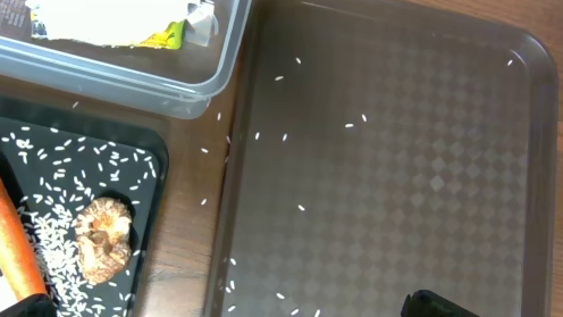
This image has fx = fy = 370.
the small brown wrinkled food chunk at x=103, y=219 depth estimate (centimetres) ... 28.2
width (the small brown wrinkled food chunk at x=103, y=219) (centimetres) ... 3.6
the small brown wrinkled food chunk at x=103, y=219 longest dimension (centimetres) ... 6.2
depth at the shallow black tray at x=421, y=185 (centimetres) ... 33.3
